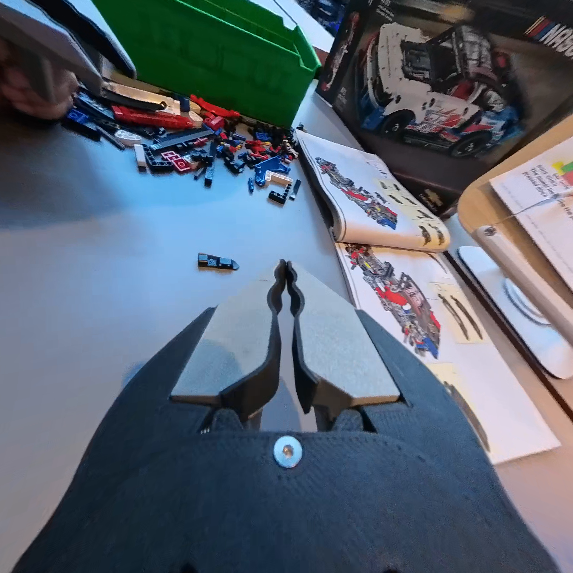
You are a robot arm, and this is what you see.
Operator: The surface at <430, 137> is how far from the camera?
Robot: About 431 mm.
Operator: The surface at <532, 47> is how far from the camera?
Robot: About 313 mm.
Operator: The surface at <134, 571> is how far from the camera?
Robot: About 36 mm.
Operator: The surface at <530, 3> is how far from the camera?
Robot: About 306 mm.
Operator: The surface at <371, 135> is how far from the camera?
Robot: About 521 mm.
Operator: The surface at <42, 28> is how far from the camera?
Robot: About 147 mm.
